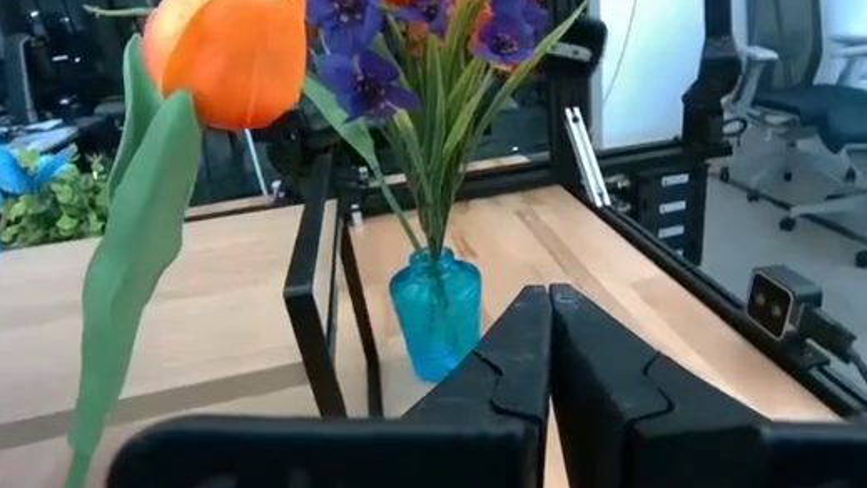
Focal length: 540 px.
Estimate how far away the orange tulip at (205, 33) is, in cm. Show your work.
True size ≈ 3.6 cm
Endpoints: (144, 33), (304, 33)
Apparent size = 304 - 144 = 160 px
Depth = focal length · true size / apparent size = 540 · 3.6 / 160 = 12.2 cm
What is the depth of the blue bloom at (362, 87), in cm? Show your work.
True size ≈ 2.5 cm
Endpoints: (338, 103), (395, 67)
Apparent size = √((395 - 338)² + (103 - 67)²) = 67 px
Depth = focal length · true size / apparent size = 540 · 2.5 / 67 = 20.1 cm
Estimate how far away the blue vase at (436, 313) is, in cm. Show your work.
True size ≈ 6.3 cm
Endpoints: (399, 325), (479, 301)
Apparent size = √((479 - 399)² + (325 - 301)²) = 84 px
Depth = focal length · true size / apparent size = 540 · 6.3 / 84 = 40.5 cm
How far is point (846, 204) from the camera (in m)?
2.524
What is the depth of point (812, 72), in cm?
308.5
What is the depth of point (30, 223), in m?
0.525
